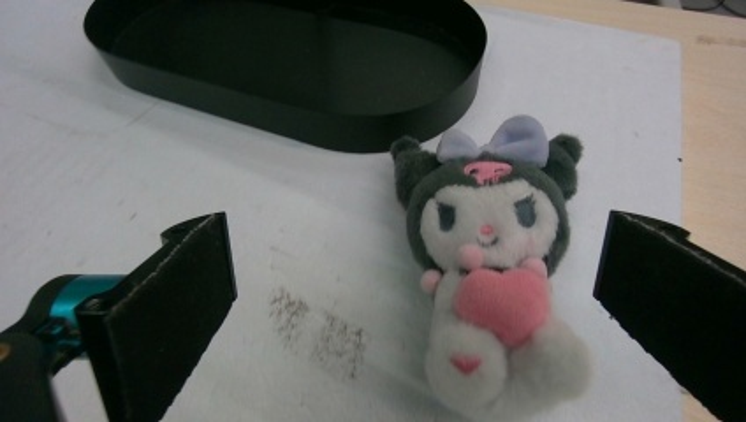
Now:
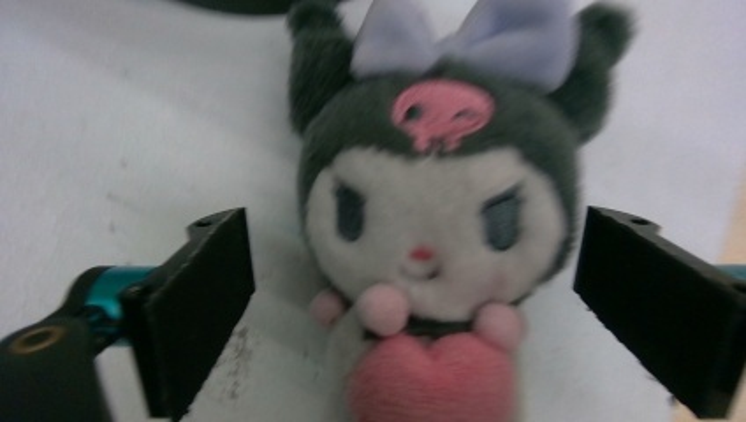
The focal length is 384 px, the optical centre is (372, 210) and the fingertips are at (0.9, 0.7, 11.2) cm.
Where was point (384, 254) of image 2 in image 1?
[467, 230]
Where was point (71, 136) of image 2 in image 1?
[250, 215]
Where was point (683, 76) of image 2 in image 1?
[626, 179]
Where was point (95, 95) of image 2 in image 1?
[266, 194]
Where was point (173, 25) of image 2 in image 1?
[314, 158]
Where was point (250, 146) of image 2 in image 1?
[361, 220]
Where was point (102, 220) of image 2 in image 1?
[266, 262]
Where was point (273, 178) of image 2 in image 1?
[378, 237]
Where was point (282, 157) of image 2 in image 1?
[382, 225]
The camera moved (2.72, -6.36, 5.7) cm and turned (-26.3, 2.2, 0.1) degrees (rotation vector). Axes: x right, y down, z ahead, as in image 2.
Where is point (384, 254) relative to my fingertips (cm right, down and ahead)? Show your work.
In image 1: (467, 230)
Lens distortion: small
Corrected for the turn = (467, 230) rotated by (26.3, -2.2, -0.1) degrees = (459, 45)
Shift in y = 45 - 254 = -209 px
Pixels from centre = 45 - 210 = -165 px
Depth = (focal length * move down - pixels from centre * move ahead) / shift = (384 * (-6.36) - (-165) * 5.7) / (-209) = (-2442.24 - (-940.5)) / (-209) = -1501.74 / (-209) = 7.2 cm
Right of the camera = (x - centre x) * depth / focal length = (384 - 372) * 7.2 / 384 = 0.2 cm
Down from the camera = (y - centre y) * depth / focal length = (254 - 210) * 7.2 / 384 = 0.8 cm
Offset = (right, down, depth) - fingertips = (0.2, 0.8, 7.2) - (0.9, 0.7, 11.2) = (-0.7, 0.1, -4.0) cm
If I closed now, would that point be between the fingertips? maybe
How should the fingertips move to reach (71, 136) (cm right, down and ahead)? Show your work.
In image 1: (250, 215)
Lens distortion: small
Corrected for the turn = (250, 215) rotated by (26.3, -2.2, -0.1) degrees = (219, 25)
Shift in x = 219 - 71 = 148 px
Pixels from centre = 219 - 372 = -153 px
Depth = (focal length * move right - pixels from centre * move ahead) / shift = (384 * 2.72 - (-153) * 5.7) / 148 = (1044.48 - (-872.1)) / 148 = 1916.58 / 148 = 12.9 cm
Right of the camera = (x - centre x) * depth / focal length = (71 - 372) * 12.9 / 384 = -10.1 cm
Down from the camera = (y - centre y) * depth / focal length = (136 - 210) * 12.9 / 384 = -2.5 cm
Offset = (right, down, depth) - fingertips = (-10.1, -2.5, 12.9) - (0.9, 0.7, 11.2) = (-11.0, -3.2, 1.7) cm
If I closed now, would that point be between the fingertips? no
